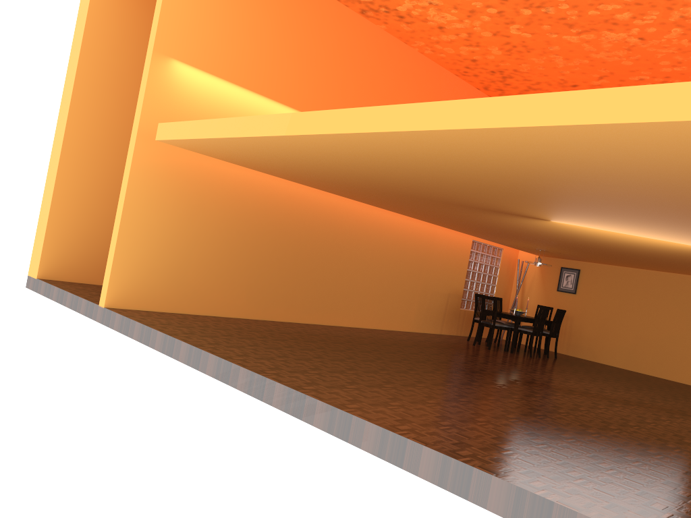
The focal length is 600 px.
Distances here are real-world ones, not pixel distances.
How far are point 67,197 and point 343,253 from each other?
3648 millimetres

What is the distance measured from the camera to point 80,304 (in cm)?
644

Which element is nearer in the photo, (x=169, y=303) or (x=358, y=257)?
(x=169, y=303)

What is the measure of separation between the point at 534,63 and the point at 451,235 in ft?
9.80

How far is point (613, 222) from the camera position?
221 inches

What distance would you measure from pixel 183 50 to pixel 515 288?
25.8 feet

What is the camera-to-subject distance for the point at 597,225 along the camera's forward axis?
5.99 metres

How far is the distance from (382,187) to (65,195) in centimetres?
419

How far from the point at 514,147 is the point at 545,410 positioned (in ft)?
7.97

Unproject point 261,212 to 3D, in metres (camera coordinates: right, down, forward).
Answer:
(-1.02, -0.57, 7.27)

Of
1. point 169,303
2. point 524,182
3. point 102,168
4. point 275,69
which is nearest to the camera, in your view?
point 524,182

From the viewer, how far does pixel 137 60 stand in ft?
26.3

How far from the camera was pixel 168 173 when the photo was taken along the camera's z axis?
6.35 metres

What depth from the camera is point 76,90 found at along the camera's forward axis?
7515mm

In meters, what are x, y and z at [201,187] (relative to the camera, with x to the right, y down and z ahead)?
(-1.60, -0.80, 6.65)

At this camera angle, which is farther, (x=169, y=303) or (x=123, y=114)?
(x=123, y=114)

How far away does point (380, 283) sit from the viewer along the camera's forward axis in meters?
8.97

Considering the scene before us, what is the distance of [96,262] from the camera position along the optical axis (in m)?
7.95

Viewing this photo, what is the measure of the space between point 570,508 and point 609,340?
8502mm

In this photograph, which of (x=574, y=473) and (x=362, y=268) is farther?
(x=362, y=268)

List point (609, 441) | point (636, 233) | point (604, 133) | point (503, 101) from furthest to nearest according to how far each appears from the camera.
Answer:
1. point (636, 233)
2. point (609, 441)
3. point (503, 101)
4. point (604, 133)

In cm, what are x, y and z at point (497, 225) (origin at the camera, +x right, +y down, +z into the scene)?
(194, -43, 762)

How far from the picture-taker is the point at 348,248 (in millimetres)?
8397
